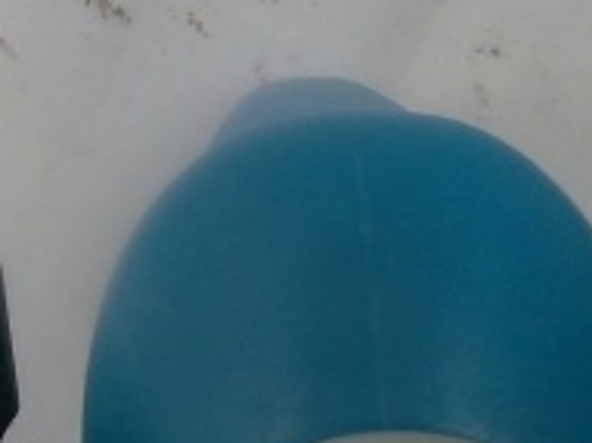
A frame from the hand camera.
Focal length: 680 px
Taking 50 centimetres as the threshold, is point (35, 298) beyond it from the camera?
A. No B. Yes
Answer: A
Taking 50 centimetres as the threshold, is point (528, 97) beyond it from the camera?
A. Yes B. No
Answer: B
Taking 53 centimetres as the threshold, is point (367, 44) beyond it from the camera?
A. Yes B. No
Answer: B
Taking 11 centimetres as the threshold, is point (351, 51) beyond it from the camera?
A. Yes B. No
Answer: A
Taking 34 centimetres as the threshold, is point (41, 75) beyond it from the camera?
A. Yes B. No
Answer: B
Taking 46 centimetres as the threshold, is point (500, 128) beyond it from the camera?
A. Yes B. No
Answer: B
